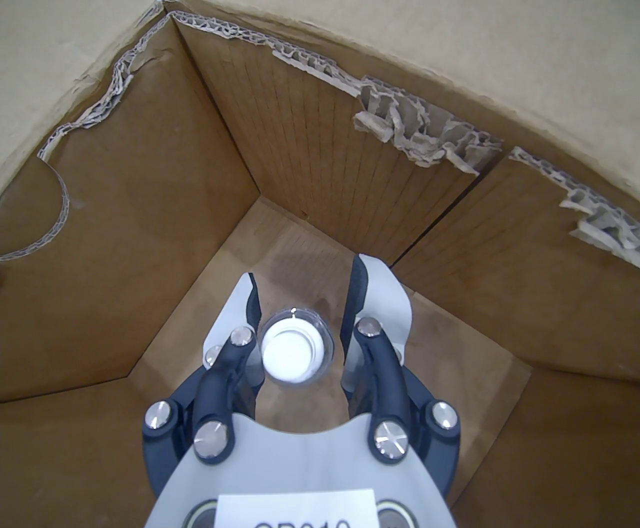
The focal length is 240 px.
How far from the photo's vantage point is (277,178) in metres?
0.19

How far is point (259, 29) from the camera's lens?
0.288 ft

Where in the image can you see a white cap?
[292,352]

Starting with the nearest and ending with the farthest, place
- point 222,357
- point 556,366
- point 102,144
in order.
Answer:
point 222,357 → point 102,144 → point 556,366

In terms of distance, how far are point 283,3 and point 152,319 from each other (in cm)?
23.3

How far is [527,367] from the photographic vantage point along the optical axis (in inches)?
7.27

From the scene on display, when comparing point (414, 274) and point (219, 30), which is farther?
point (414, 274)

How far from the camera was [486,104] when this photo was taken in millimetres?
68

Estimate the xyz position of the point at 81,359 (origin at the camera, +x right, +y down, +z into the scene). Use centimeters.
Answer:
(-16.3, 6.7, 16.2)

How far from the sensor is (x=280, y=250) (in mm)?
230

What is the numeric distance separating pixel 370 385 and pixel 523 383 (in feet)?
0.65

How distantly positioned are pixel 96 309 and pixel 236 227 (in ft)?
0.41

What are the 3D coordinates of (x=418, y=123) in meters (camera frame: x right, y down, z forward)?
(0.037, -0.049, 0.082)

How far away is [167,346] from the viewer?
22.3 cm

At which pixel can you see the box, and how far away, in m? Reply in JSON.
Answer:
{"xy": [320, 164], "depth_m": 0.136}

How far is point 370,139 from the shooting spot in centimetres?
9.8

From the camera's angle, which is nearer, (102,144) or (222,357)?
(222,357)

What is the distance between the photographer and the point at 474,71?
0.07 meters

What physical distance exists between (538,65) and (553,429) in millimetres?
205
